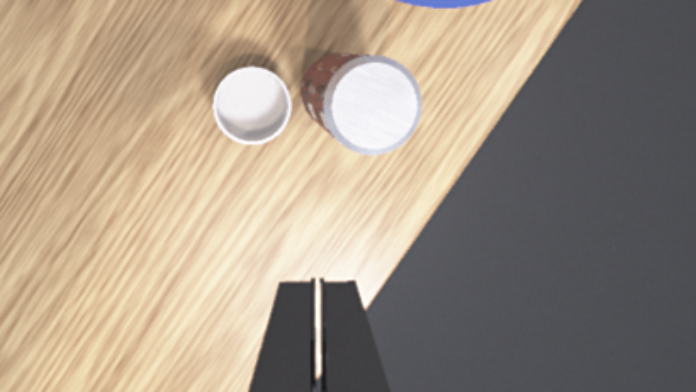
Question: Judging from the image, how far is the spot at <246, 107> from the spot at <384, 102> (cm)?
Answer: 15cm

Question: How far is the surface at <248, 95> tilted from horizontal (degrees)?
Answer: 0 deg

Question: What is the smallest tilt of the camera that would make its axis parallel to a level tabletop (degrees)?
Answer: 75 deg

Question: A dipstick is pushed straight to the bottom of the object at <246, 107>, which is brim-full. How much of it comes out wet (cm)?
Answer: 2cm

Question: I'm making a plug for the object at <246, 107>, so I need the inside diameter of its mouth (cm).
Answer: 5cm

